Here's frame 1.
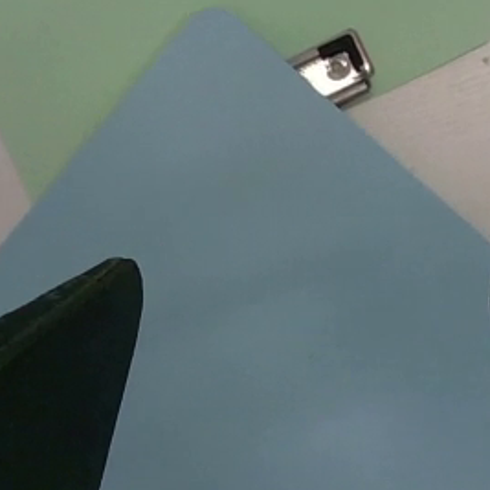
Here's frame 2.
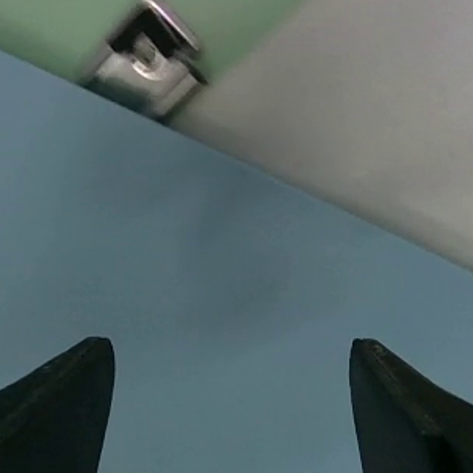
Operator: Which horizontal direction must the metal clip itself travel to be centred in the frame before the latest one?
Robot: left
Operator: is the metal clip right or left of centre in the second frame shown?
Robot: left
